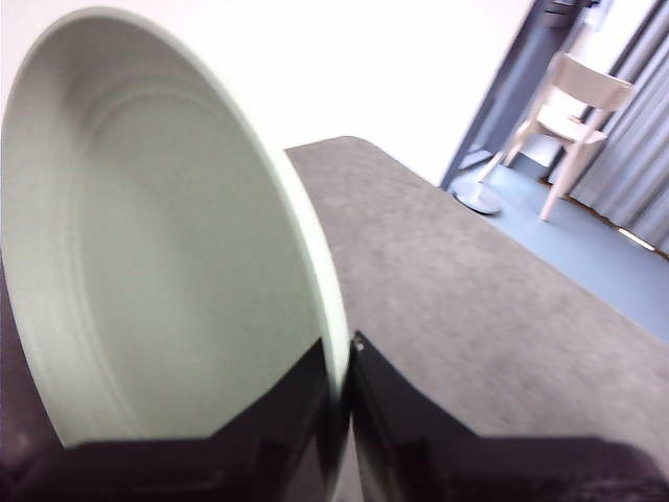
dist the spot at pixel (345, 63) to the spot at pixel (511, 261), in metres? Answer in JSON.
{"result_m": 0.458}
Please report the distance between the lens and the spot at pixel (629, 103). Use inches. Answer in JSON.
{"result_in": 117.7}
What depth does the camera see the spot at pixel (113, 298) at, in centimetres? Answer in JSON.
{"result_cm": 22.0}
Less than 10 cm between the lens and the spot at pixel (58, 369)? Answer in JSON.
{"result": false}
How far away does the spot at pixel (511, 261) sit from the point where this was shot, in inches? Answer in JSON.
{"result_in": 31.5}
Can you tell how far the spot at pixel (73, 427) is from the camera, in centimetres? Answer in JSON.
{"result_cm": 21.7}
